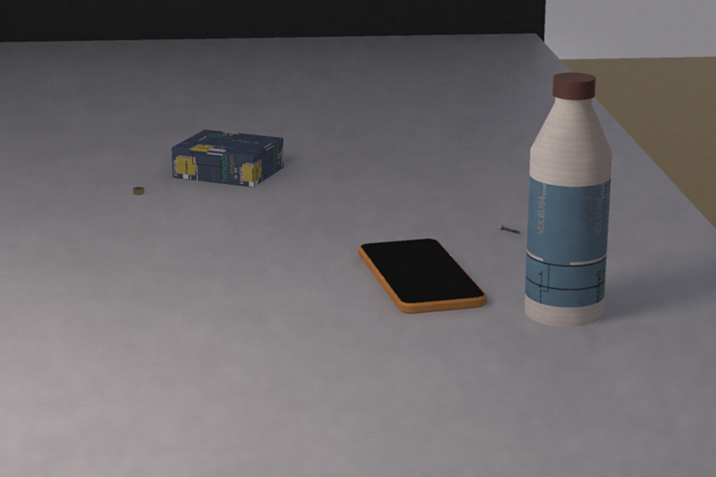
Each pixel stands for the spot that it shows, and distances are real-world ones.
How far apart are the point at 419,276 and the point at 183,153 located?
1.172 ft

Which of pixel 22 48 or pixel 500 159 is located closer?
pixel 500 159

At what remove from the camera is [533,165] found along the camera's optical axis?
3.679ft

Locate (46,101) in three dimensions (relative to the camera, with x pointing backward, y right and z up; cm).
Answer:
(-177.6, -35.3, 15.5)

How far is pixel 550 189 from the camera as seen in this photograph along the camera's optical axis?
111.2 centimetres

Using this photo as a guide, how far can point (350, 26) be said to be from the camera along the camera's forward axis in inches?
83.14

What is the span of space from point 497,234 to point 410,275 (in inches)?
5.73

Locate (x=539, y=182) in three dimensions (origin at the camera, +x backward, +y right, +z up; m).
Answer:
(-1.118, 0.130, 0.040)

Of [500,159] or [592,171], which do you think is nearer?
[592,171]

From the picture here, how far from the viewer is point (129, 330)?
1.134m

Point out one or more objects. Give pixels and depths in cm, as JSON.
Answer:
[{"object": "bottle", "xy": [568, 209], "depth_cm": 111.2}]

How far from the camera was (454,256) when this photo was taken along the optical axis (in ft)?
4.216

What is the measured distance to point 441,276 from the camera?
1215mm

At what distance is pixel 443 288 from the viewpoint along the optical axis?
1.191 metres

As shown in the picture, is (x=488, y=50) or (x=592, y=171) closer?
(x=592, y=171)

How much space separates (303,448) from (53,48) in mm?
1206

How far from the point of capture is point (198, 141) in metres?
1.502

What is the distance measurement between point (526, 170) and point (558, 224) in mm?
405
